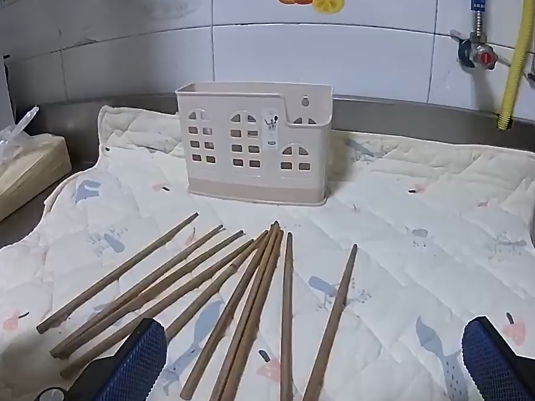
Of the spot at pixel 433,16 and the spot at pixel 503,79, the spot at pixel 433,16 is higher.
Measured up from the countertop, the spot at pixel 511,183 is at 0.021 m.
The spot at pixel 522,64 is 0.197 m above the countertop.
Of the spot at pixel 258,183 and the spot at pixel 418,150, the spot at pixel 258,183 is lower.
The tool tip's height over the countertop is 0.131 m.
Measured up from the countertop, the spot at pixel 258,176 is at 0.035 m.
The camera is 0.230 m above the countertop.
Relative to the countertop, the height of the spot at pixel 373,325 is 0.000 m.
